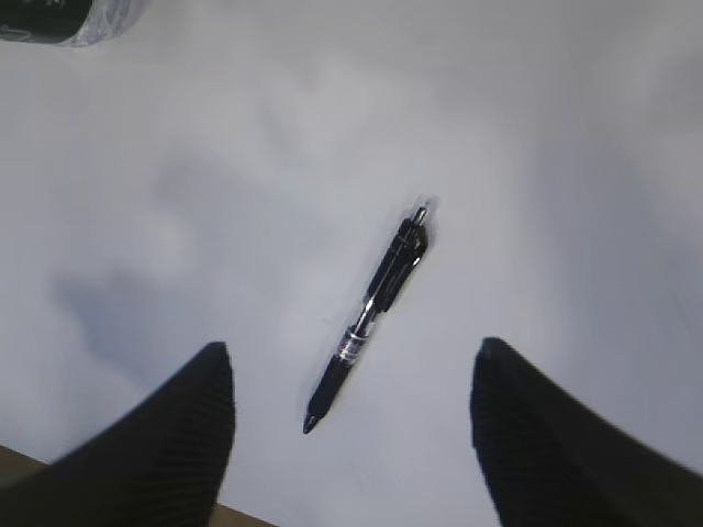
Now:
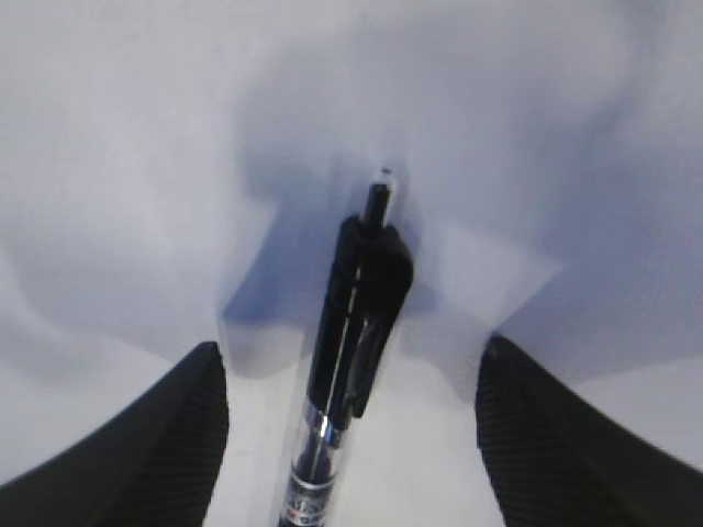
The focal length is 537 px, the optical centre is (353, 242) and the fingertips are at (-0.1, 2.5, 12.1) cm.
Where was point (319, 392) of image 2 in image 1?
[372, 288]
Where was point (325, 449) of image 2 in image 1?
[367, 319]
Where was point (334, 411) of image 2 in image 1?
[377, 299]
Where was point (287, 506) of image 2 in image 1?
[339, 347]
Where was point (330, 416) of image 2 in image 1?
[374, 301]
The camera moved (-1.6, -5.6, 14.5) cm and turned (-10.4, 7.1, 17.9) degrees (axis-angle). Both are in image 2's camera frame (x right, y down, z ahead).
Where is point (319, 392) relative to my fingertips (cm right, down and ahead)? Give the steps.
Match in image 1: (372, 288)
Lens distortion: small
With the camera's turn undone = (372, 288) rotated by (10.4, -7.1, -17.9) degrees = (304, 194)
Parallax in y = 194 - 392 = -198 px
Pixels from centre = 194 - 242 = -48 px
Depth = (focal length * move down - pixels from centre * move ahead) / parallax = (537 * (-5.6) - (-48) * 14.5) / (-198) = (-3007.2 - (-696)) / (-198) = -2311.2 / (-198) = 11.7 cm
Right of the camera = (x - centre x) * depth / focal length = (319 - 353) * 11.7 / 537 = -0.7 cm
Down from the camera = (y - centre y) * depth / focal length = (392 - 242) * 11.7 / 537 = 3.3 cm
Offset = (right, down, depth) - fingertips = (-0.7, 3.3, 11.7) - (-0.1, 2.5, 12.1) = (-0.6, 0.8, -0.4) cm
Between the fingers? yes
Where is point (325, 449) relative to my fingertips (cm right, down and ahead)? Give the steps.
Match in image 1: (367, 319)
Lens distortion: small
With the camera's turn undone = (367, 319) rotated by (10.4, -7.1, -17.9) degrees = (309, 225)
Parallax in y = 225 - 449 = -224 px
Pixels from centre = 225 - 242 = -17 px
Depth = (focal length * move down - pixels from centre * move ahead) / parallax = (537 * (-5.6) - (-17) * 14.5) / (-224) = (-3007.2 - (-246.5)) / (-224) = -2760.7 / (-224) = 12.3 cm
Right of the camera = (x - centre x) * depth / focal length = (325 - 353) * 12.3 / 537 = -0.6 cm
Down from the camera = (y - centre y) * depth / focal length = (449 - 242) * 12.3 / 537 = 4.7 cm
Offset = (right, down, depth) - fingertips = (-0.6, 4.7, 12.3) - (-0.1, 2.5, 12.1) = (-0.5, 2.2, 0.2) cm
Between the fingers? no
